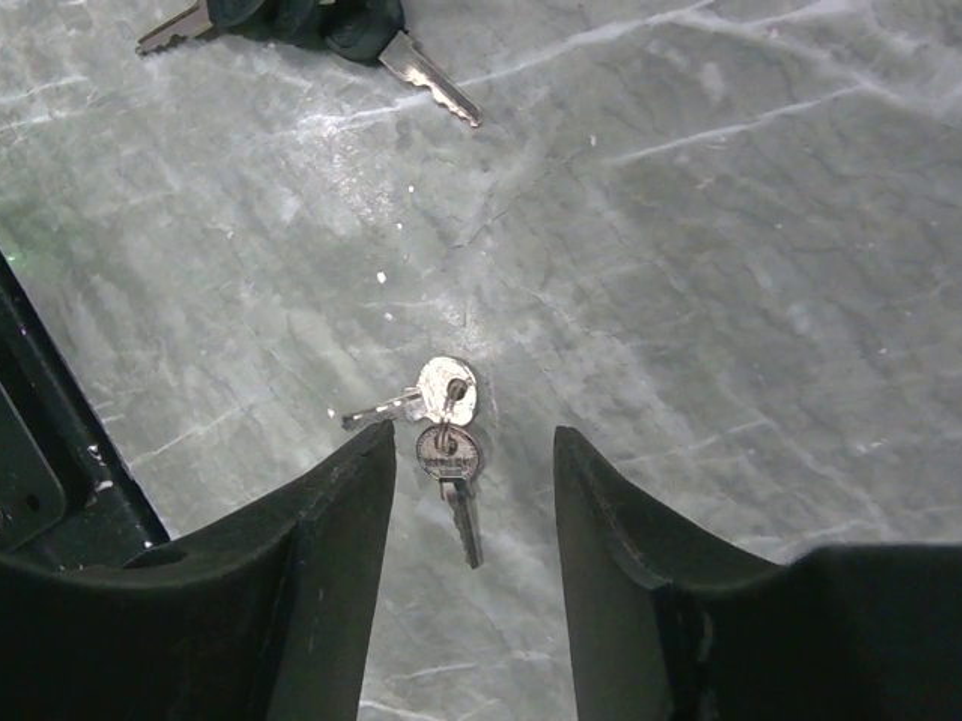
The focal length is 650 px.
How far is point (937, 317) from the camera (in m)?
0.149
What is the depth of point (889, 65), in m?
0.143
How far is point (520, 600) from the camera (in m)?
0.190
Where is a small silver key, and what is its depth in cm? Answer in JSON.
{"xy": [402, 56], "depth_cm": 17.0}
